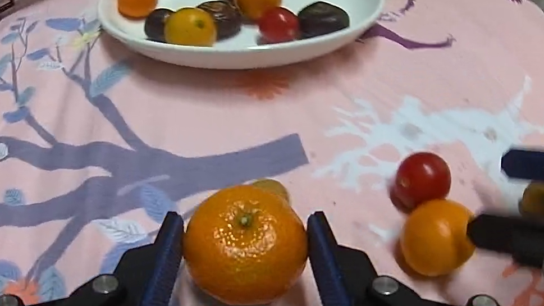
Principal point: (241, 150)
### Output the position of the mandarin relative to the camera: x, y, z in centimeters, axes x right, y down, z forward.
(0.1, 3.7, 10.7)

